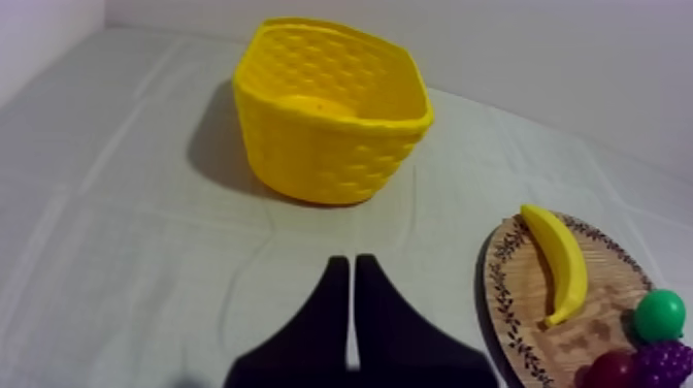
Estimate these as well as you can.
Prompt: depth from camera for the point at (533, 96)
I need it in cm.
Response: 71.2 centimeters or so.

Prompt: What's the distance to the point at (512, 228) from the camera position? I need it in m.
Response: Roughly 0.443 meters.

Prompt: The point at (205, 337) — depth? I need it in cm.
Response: I'd say 27.1 centimeters.

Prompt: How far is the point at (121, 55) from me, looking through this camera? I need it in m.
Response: Somewhere near 0.540 meters.

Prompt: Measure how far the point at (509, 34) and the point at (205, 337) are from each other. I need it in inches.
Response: Just about 26.4 inches.

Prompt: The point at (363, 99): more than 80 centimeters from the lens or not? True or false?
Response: False.

